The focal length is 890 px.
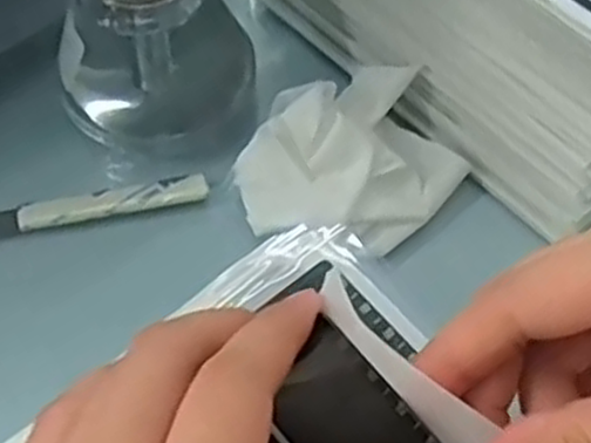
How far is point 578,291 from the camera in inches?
8.13

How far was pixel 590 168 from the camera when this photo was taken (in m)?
0.320

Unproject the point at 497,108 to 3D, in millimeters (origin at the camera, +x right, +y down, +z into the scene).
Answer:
(79, -44, 343)

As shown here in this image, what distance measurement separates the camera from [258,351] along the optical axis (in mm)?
213

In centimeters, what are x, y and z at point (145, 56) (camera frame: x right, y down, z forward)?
(-6.3, -6.9, 38.0)

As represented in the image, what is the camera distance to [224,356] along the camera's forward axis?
0.209 metres

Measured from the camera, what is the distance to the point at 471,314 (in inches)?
8.64

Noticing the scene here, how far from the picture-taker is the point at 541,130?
33.1 centimetres

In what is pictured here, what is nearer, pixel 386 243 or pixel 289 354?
pixel 289 354

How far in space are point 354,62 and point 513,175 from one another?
93 mm

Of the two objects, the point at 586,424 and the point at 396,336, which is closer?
the point at 586,424

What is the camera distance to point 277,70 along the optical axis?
0.425m

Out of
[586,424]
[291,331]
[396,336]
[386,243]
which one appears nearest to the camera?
[586,424]

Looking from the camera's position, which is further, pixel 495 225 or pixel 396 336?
pixel 495 225

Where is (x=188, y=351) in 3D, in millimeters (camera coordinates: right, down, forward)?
(-25, 30, 211)

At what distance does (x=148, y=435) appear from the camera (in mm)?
189

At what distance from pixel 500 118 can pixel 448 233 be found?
0.055 metres

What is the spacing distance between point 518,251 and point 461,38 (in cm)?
9.3

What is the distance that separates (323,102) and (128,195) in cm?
8.9

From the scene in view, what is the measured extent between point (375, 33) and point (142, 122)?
0.107 metres

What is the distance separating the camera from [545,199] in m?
0.351

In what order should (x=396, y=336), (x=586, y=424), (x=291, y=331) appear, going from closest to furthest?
(x=586, y=424), (x=291, y=331), (x=396, y=336)

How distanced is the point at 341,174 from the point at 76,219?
0.357 ft
